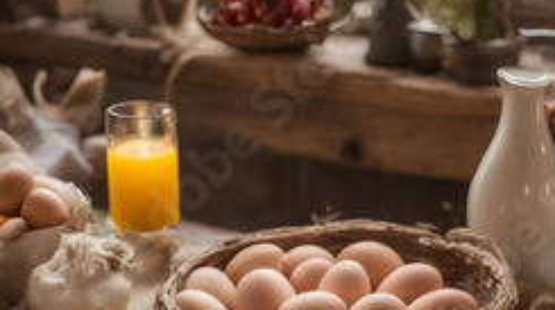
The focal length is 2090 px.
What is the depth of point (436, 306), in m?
1.845
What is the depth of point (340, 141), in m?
2.749
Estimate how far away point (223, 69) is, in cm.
274.8
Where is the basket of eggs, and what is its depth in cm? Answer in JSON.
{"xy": [338, 306], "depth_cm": 182.5}
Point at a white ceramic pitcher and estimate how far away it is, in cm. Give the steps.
Location: (526, 182)
Edges: (524, 69), (528, 281)
Size in the image = √((528 − 524)² + (281 − 69)²) = 212 px
True size ≈ 20.2 cm
Depth = focal length × true size / size in the image = 2090 × 20.2 / 212 = 199.1 cm
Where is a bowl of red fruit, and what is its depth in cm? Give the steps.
Location: (268, 12)
Edges: (198, 14), (331, 12)
Size in the image = √((331 − 198)² + (14 − 12)²) = 133 px
True size ≈ 16.8 cm
Depth = focal length × true size / size in the image = 2090 × 16.8 / 133 = 264.0 cm
